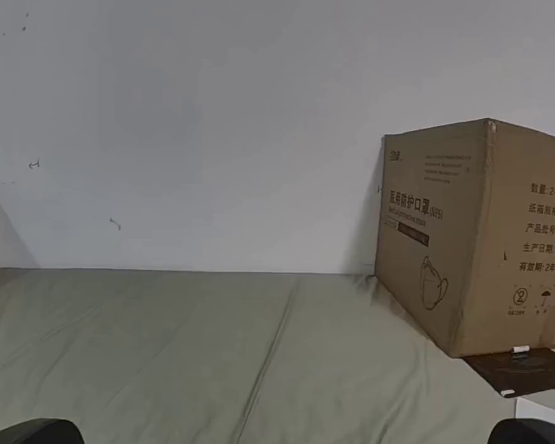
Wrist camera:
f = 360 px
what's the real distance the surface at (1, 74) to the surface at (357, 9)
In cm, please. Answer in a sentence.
The direct distance between the surface at (1, 74) and the surface at (357, 9) works out to 135.6 centimeters.
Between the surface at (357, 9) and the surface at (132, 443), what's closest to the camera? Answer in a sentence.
Of the two, the surface at (357, 9) and the surface at (132, 443), the one nearest the camera is the surface at (132, 443).
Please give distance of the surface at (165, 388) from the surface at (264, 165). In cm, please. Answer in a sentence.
The 3D distance between the surface at (165, 388) and the surface at (264, 165) comes to 81.5 centimeters.
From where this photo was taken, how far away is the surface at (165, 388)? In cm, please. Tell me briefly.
The surface at (165, 388) is at a depth of 52.9 centimeters.
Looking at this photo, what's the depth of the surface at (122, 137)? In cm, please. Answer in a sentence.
From the viewpoint of this photo, the surface at (122, 137) is 113.4 centimeters away.
